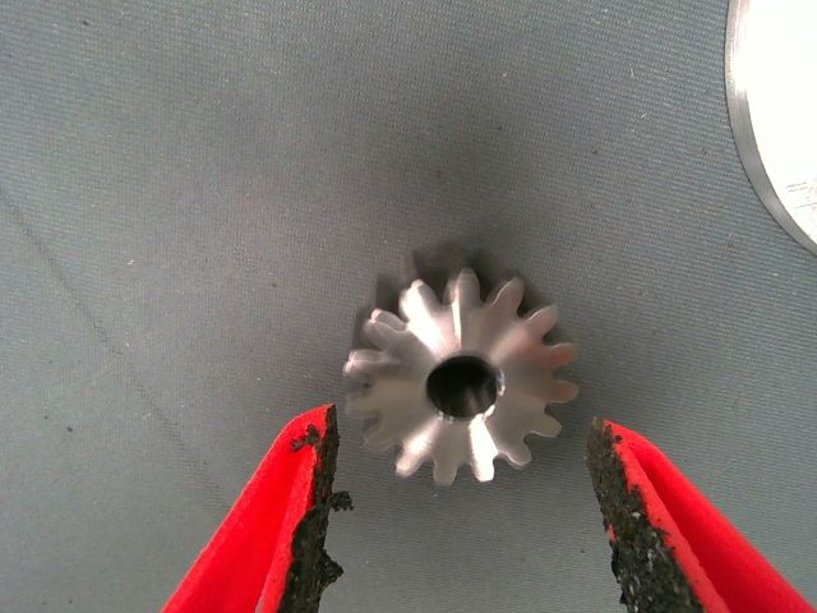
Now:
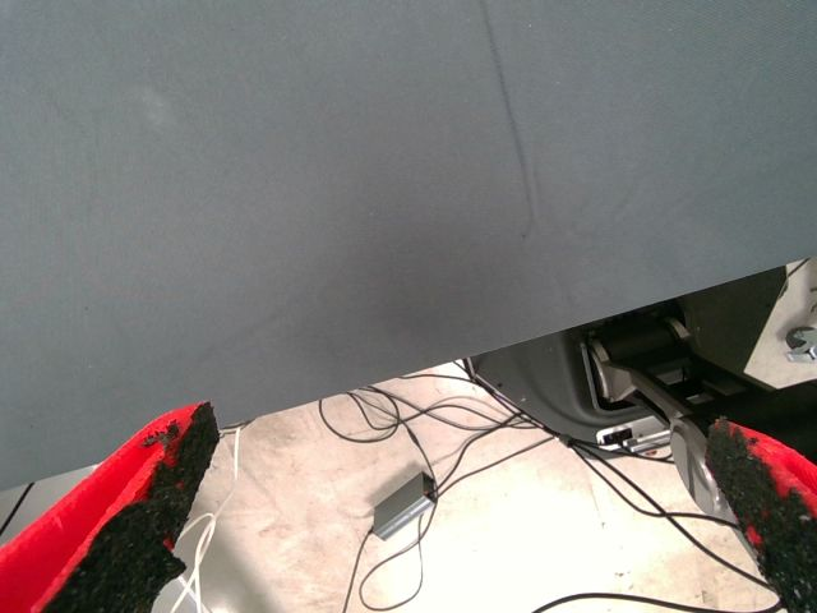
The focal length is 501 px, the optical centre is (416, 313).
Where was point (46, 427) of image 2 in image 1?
out of view
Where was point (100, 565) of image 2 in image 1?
on the gripper
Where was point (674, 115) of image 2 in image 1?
out of view
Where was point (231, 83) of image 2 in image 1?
out of view
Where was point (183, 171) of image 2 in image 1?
out of view
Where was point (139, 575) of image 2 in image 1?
on the gripper
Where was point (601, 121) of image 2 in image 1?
out of view
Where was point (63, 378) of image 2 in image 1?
out of view
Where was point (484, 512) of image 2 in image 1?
out of view
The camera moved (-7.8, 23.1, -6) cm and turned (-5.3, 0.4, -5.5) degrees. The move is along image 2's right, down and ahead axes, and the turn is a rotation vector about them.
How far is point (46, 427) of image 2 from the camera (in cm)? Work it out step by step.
Same point in image 1: out of view, so can't triangulate
Depth: about 33.4 cm
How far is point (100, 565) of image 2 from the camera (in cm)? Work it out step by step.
Same point in image 1: it moves with the camera, so can't triangulate
Depth: about 6.3 cm
